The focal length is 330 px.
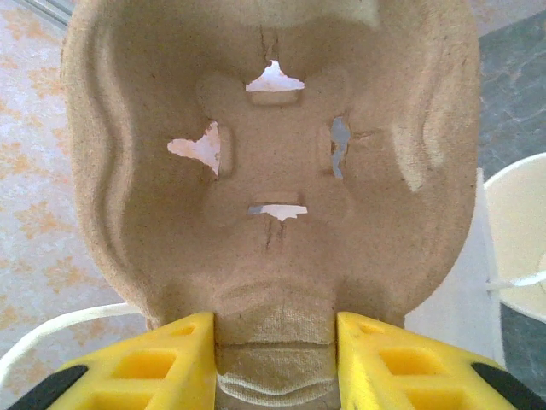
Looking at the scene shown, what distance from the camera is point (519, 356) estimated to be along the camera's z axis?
308 mm

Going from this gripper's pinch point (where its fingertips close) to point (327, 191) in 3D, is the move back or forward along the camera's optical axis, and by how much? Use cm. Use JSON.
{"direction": "forward", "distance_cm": 2.6}

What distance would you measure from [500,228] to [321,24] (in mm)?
155

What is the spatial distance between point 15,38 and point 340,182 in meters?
0.633

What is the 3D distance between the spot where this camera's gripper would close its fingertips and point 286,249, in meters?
0.022

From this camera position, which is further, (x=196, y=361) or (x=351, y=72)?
(x=351, y=72)

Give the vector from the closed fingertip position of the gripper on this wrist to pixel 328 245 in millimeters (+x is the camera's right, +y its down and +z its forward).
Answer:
(16, -22, 8)

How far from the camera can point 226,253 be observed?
0.101 metres

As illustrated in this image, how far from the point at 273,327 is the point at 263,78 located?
8.2 cm

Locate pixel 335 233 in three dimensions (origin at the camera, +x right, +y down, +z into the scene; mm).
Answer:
(19, 10, 107)

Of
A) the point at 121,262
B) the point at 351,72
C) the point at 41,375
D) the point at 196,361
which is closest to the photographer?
the point at 196,361

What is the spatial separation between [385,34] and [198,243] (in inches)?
3.20

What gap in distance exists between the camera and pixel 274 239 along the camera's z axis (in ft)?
0.337

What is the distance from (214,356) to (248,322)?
1.2cm

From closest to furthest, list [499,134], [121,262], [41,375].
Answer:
[121,262] → [499,134] → [41,375]

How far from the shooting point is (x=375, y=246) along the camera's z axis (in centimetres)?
9.7

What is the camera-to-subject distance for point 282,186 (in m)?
0.122

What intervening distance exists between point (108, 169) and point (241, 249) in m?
0.043

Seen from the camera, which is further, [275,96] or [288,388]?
[275,96]

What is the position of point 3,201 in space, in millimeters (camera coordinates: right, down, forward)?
(-400, -2, 484)

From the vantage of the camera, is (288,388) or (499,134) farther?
(499,134)

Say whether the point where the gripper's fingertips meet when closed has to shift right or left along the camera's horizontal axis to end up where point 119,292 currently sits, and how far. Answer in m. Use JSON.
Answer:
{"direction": "left", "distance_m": 0.042}

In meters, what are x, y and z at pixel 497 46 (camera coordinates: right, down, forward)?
(0.290, -0.203, 0.432)

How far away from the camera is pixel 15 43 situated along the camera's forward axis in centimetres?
51.4

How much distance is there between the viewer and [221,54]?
10.7 centimetres

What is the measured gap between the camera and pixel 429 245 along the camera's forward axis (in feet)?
0.281

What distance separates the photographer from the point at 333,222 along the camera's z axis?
11.2cm
